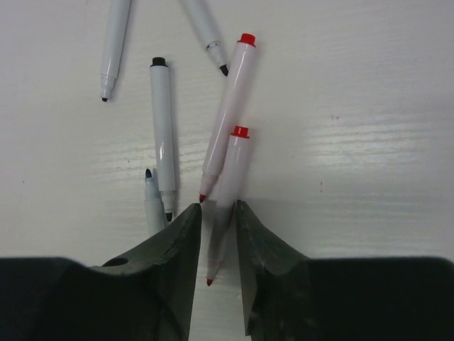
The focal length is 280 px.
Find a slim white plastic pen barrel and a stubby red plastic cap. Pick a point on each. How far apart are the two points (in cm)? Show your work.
Slim white plastic pen barrel: at (243, 60), depth ≈ 14.3 cm
Stubby red plastic cap: at (248, 38), depth ≈ 13.9 cm
Gap in the image plane ≈ 0.9 cm
Depth gap = 14.3 − 13.9 = 0.4 cm
Distance = √(gap in the image plane² + depth gap²) = √(0.9² + 0.4²) = 1.0 cm
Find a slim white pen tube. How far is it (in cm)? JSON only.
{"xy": [159, 76], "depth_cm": 14.9}
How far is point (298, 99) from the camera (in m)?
0.143
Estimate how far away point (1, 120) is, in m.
0.175
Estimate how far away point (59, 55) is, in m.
0.165
